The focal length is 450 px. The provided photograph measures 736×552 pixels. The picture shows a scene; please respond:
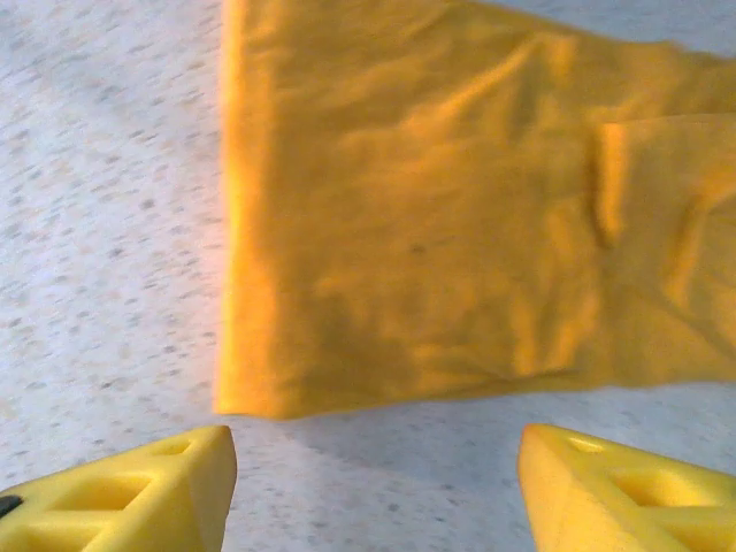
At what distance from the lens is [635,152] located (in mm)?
279

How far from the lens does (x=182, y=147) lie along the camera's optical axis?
19.7 centimetres

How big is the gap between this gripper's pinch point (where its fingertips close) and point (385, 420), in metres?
0.13

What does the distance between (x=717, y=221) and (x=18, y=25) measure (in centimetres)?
40.1

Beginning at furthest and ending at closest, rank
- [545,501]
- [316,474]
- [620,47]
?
1. [620,47]
2. [316,474]
3. [545,501]

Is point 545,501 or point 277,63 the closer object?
point 545,501

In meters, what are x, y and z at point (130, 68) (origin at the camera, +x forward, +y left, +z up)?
(0.192, 0.103, 0.091)

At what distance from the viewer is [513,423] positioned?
24.9 cm

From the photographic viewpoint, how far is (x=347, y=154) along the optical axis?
0.22m

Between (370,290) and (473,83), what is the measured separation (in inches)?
5.34

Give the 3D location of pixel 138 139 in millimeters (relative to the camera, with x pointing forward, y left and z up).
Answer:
(191, 99, 60)

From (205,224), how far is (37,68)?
8.8 centimetres

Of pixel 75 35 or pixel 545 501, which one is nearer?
pixel 545 501

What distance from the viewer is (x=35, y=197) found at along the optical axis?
17.6cm

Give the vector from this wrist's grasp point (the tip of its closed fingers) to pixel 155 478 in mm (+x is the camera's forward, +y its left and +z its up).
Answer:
(-24, 34, 4)

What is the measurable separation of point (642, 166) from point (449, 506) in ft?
0.77

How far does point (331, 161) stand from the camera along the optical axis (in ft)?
0.70

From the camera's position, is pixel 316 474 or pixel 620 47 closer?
pixel 316 474

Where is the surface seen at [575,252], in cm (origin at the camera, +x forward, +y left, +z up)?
(26.0, -12.0, 1.6)

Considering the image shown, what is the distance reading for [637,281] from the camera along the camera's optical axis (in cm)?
27.4

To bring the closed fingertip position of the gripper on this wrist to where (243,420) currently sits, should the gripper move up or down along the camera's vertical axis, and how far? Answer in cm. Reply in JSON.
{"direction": "down", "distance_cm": 2.7}

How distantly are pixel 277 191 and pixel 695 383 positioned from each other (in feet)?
1.00

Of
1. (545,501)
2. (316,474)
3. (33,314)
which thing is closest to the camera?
(545,501)

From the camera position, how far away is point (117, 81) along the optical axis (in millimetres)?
190

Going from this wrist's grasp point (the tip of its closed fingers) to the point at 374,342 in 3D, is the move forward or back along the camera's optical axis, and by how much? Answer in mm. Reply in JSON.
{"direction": "forward", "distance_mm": 111}

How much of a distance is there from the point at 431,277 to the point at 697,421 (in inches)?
9.06

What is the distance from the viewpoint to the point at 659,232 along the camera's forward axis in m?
0.28
